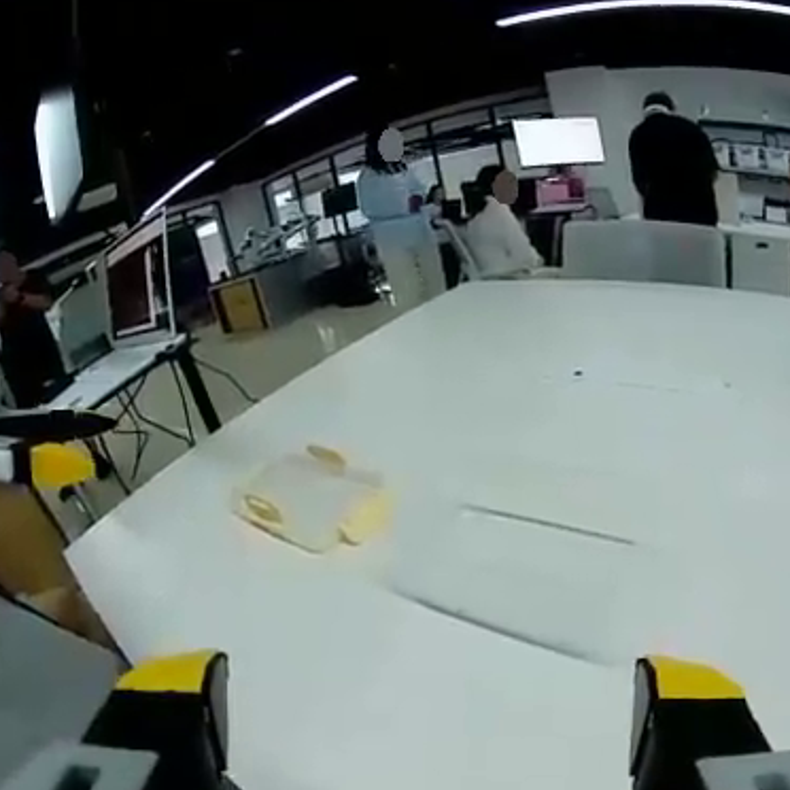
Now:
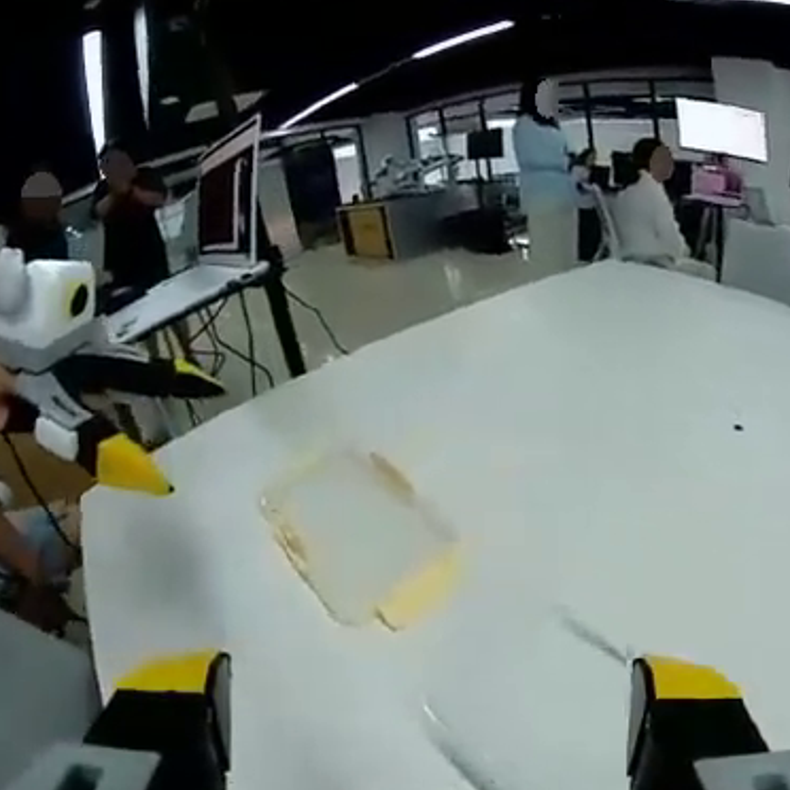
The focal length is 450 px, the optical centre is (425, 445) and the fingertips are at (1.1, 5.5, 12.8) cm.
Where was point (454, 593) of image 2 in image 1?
[392, 512]
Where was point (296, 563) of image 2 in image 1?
[270, 530]
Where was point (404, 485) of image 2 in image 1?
[338, 461]
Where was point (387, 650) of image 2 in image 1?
[354, 557]
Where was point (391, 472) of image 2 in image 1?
[327, 454]
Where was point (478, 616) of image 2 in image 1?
[414, 520]
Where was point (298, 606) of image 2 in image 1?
[279, 553]
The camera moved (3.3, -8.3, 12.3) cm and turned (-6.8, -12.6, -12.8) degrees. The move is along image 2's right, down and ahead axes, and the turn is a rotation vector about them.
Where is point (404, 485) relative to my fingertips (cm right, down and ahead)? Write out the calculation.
Match in image 1: (338, 461)
Lens distortion: small
Without the rotation = (338, 461) rotated by (6.8, 12.6, 12.8) degrees = (442, 399)
Shift in y = 399 − 485 = -86 px
Pixels from centre = 399 − 445 = -46 px
Depth = (focal length × move down − pixels from centre × move ahead) ÷ shift = (450 × (-8.3) − (-46) × 12.3) ÷ (-86) = (-3735 − (-565.8)) ÷ (-86) = -3169.2 ÷ (-86) = 36.9 cm
Right of the camera = (x − centre x) × depth ÷ focal length = (404 − 425) × 36.9 ÷ 450 = -1.7 cm
Down from the camera = (y − centre y) × depth ÷ focal length = (485 − 445) × 36.9 ÷ 450 = 3.3 cm
From the fingertips = (right, down, depth) − fingertips = (-1.7, 3.3, 36.9) − (1.1, 5.5, 12.8) = (-2.8, -2.2, 24.1) cm
Is that point where the fingertips would close? no
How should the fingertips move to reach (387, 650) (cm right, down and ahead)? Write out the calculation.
Match in image 1: (354, 557)
Lens distortion: too large to triangulate
Estimated depth ≈ 25.5 cm
Right of the camera ≈ -2.3 cm
Down from the camera ≈ 12.6 cm
From the fingertips = (right, down, depth) − fingertips = (-2.3, 12.6, 25.5) − (1.1, 5.5, 12.8) = (-3.4, 7.1, 12.7) cm
Is that point where the fingertips would close? no
